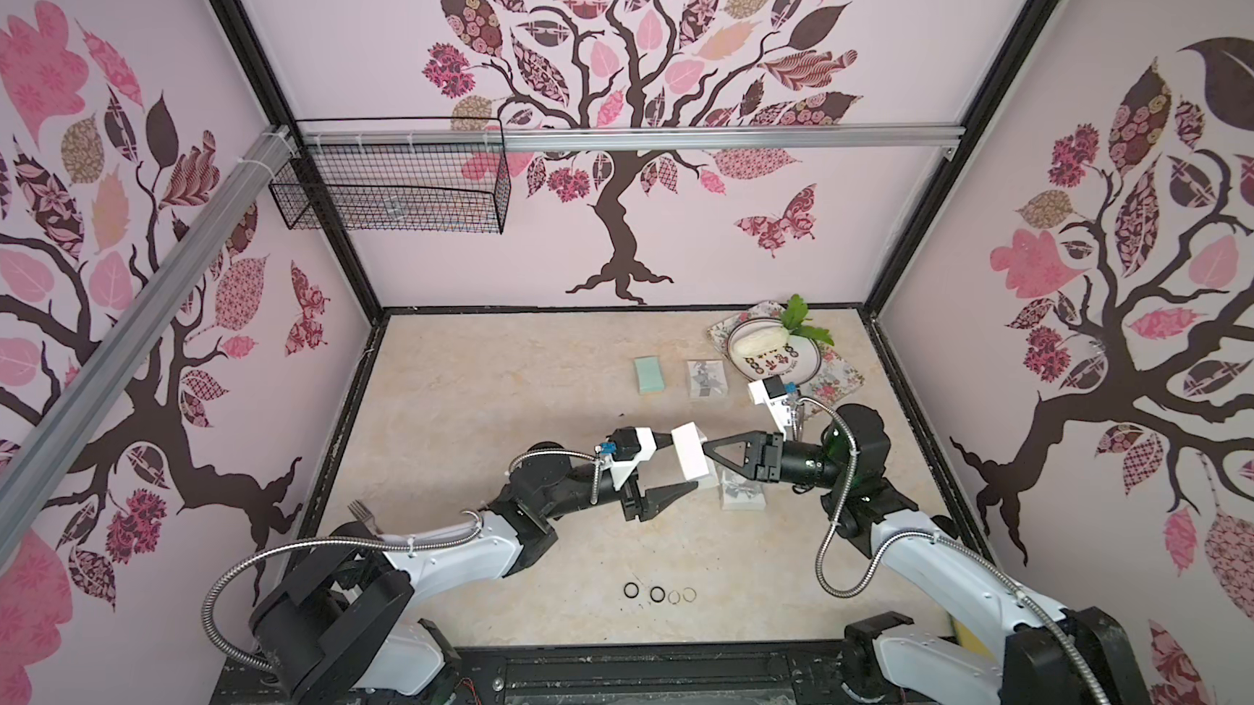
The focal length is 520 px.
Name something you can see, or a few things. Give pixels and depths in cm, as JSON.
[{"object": "mint green box lid", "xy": [649, 378], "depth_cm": 107.4}, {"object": "black corner frame post", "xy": [958, 163], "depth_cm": 96.5}, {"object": "black base rail", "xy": [764, 680], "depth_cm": 76.3}, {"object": "white toy radish", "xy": [794, 319], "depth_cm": 116.1}, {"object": "black wire basket", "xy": [415, 175], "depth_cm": 96.9}]
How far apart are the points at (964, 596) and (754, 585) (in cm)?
38.7
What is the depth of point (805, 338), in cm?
114.6
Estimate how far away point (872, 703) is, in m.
0.729
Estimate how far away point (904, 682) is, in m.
0.612
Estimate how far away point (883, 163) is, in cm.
102.6
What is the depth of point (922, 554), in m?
0.543
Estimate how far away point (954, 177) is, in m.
0.984
